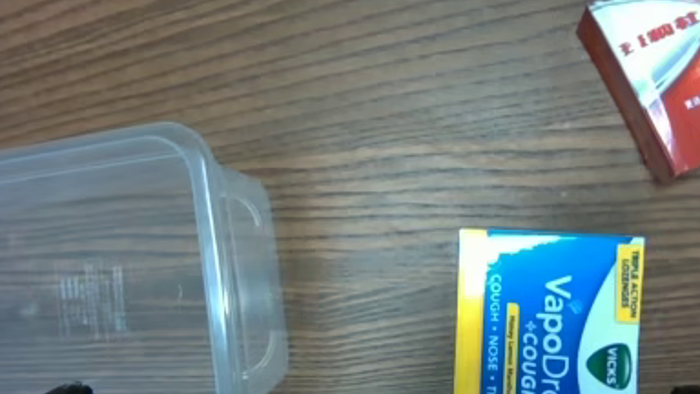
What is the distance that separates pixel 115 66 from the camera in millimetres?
346

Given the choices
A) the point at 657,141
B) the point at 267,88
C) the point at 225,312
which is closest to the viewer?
the point at 225,312

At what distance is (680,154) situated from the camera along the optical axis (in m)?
0.253

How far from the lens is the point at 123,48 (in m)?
0.346

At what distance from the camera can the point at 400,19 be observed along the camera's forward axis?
12.36 inches

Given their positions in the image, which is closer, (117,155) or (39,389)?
(117,155)

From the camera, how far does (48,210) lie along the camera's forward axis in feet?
1.140

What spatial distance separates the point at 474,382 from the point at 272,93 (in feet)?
0.596

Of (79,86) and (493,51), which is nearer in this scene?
(493,51)

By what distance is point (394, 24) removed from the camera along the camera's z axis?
314 millimetres

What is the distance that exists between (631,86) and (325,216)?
0.161 m

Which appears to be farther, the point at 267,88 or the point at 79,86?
the point at 79,86

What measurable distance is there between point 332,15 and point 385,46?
0.034 meters

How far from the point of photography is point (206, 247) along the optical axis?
22.3 cm

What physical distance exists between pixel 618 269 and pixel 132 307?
253 millimetres

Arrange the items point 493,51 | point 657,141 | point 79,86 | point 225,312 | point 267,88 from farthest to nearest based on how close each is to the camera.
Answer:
point 79,86
point 267,88
point 493,51
point 657,141
point 225,312

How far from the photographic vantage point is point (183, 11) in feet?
1.116

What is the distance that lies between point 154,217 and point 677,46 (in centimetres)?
27.7

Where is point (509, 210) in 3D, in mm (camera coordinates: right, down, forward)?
(80, 7, 295)

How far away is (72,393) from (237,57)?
0.264 metres

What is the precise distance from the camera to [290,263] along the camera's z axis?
1.038ft

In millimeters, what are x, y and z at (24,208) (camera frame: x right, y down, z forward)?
(-190, 7, 351)

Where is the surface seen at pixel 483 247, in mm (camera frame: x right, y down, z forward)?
(61, 23, 268)
